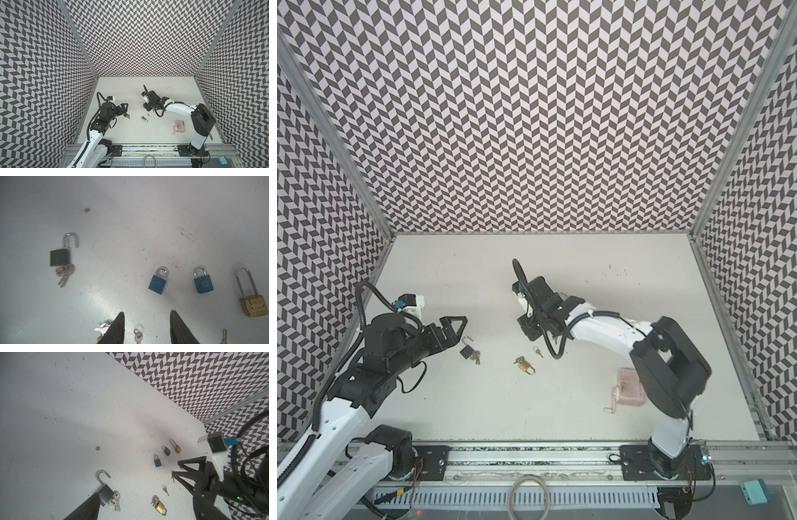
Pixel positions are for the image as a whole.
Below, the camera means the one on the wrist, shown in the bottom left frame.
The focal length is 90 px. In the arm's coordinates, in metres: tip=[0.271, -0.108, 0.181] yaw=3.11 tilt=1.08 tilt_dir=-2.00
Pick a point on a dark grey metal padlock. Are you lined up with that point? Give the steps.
Dark grey metal padlock: pixel (105, 495)
Where the gripper would land, going straight down: (102, 497)
Offset right in the picture ≈ 0.003 m
Offset up in the picture ≈ 0.005 m
Picture right, in the arm's axes = (cos(yaw), sin(yaw)) = (cos(3.11), sin(3.11)) = (-1.000, 0.032)
Picture up, in the arm's axes = (-sin(yaw), cos(yaw)) = (-0.032, -1.000)
Move = offset right * picture right + offset up * picture up = 0.003 * (-1.000, 0.032) + 0.005 * (-0.032, -1.000) = (-0.003, -0.005) m
New position = tip + move = (0.271, -0.108) + (-0.003, -0.005) = (0.268, -0.113) m
Length of the move = sqrt((-0.003)^2 + (-0.005)^2) = 0.006 m
Lined up (within 0.02 m)? 0.006 < 0.02, so yes
